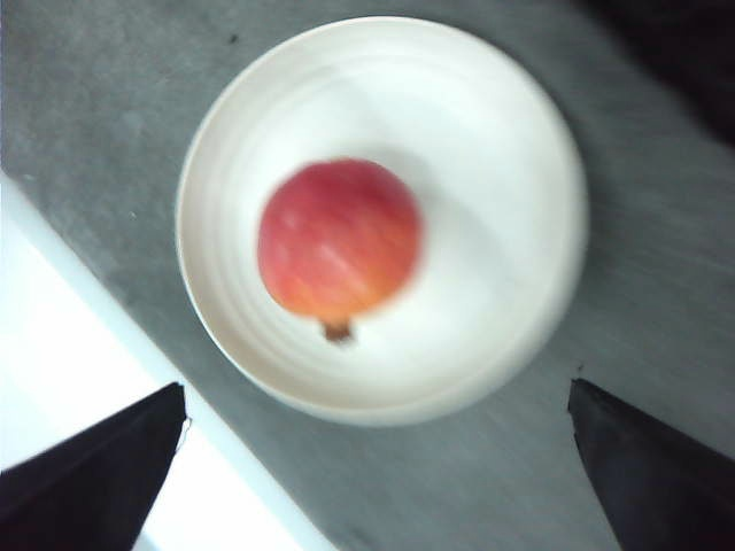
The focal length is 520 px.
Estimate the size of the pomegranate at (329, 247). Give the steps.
True span ≈ 7.9 cm
Opposite edges: (276, 301), (398, 179)
Apparent span = sqrt((398 - 276)^2 + (301 - 179)^2) = 173 px
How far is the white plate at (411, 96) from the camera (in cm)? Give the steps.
True span ≈ 20.7 cm
Opposite edges: (177, 220), (585, 220)
Apparent span = 585 - 177 = 408 px
Depth = focal length * true span / apparent span = 520 * 20.7 / 408 = 26.4 cm
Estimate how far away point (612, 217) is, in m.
0.263
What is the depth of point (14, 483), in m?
0.078
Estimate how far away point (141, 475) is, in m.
0.095
